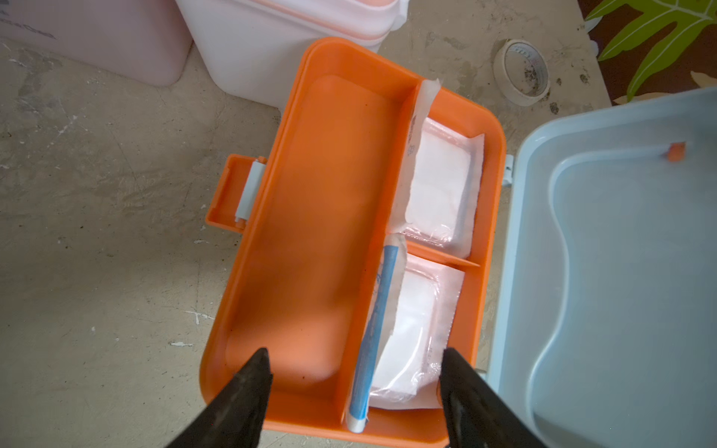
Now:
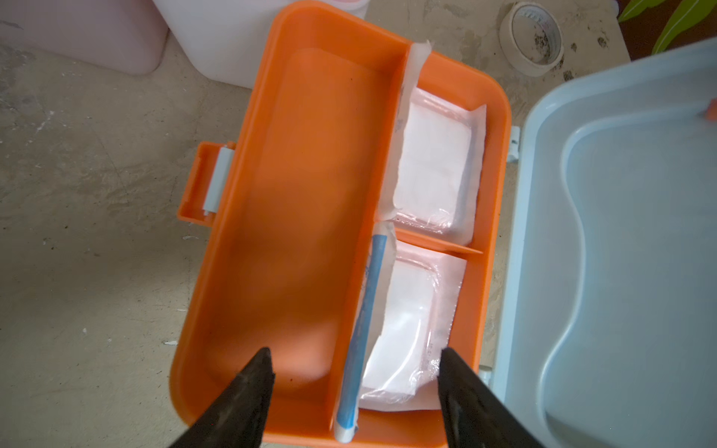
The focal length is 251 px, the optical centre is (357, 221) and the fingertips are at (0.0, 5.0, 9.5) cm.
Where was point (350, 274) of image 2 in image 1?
[361, 281]
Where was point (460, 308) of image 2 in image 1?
[458, 316]
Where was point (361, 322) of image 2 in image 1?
[373, 323]
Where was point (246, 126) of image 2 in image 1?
[278, 143]
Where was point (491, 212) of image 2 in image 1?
[488, 229]
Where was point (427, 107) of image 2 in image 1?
[432, 133]
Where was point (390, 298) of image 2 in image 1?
[400, 303]
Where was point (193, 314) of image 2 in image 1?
[223, 312]
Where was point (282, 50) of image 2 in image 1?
[309, 78]
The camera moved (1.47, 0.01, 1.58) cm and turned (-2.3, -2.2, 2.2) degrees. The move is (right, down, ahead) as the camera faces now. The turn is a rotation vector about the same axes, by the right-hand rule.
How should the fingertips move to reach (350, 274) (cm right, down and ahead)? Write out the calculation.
Same point in image 1: (361, 281)
Lens distortion: small
Without the rotation = (361, 281) rotated by (2.3, 2.2, -2.2) degrees = (373, 270)
Disparity in x = 373 - 350 = 23 px
Pixels from centre = 373 - 357 = 16 px
Depth = (focal length · move right - pixels from centre · move ahead) / disparity = (251 · 1.47 - 16 · 1.58) / 23 = (368.97 - 25.28) / 23 = 343.69 / 23 = 14.9 cm
Right of the camera ≈ -0.4 cm
Down from the camera ≈ 3.0 cm
From the fingertips = (right, down, depth) - fingertips = (-0.4, 3.0, 14.9) - (0.0, 5.0, 9.5) = (-0.4, -2.0, 5.4) cm
Between the fingers? no
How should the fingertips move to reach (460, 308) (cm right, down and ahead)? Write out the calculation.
Same point in image 1: (458, 316)
Lens distortion: small
Without the rotation = (458, 316) rotated by (2.3, 2.2, -2.2) degrees = (471, 302)
Disparity in x = 471 - 460 = 11 px
Pixels from centre = 471 - 357 = 114 px
Depth = (focal length · move right - pixels from centre · move ahead) / disparity = (251 · 1.47 - 114 · 1.58) / 11 = (368.97 - 180.12) / 11 = 188.85 / 11 = 17.2 cm
Right of the camera ≈ 7.1 cm
Down from the camera ≈ 5.6 cm
From the fingertips = (right, down, depth) - fingertips = (7.1, 5.6, 17.2) - (0.0, 5.0, 9.5) = (7.1, 0.6, 7.7) cm
Between the fingers? no
